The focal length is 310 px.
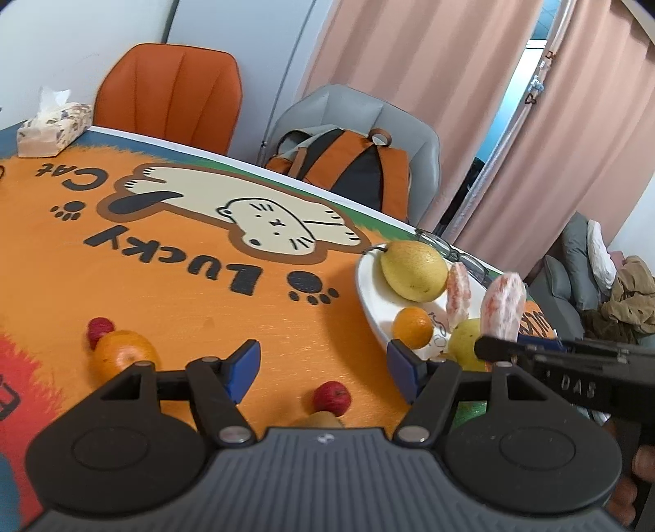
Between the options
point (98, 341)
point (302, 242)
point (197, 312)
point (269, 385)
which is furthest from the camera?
point (302, 242)

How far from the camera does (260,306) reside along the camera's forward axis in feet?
0.840

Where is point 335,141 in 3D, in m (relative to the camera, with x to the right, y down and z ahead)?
(0.026, -0.325, 0.708)

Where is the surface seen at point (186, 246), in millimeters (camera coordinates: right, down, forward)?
(-135, -25, 275)

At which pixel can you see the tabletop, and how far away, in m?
(184, 295), 0.233 m

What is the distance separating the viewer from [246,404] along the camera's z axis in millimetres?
185

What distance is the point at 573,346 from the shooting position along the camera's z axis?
0.547 ft

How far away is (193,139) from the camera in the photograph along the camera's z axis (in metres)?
0.849

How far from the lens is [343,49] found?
1.142 meters

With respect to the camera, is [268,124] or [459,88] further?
[459,88]

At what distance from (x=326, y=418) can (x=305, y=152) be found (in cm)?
63.0

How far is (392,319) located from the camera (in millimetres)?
294

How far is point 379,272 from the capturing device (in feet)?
1.042

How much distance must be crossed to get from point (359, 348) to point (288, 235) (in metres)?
0.159

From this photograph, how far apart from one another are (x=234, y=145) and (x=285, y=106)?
0.228 m

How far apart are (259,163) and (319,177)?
47.5cm

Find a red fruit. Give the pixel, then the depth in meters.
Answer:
(332, 396), 0.192 meters

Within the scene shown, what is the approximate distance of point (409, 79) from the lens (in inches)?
47.18

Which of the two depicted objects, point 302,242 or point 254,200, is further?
point 254,200
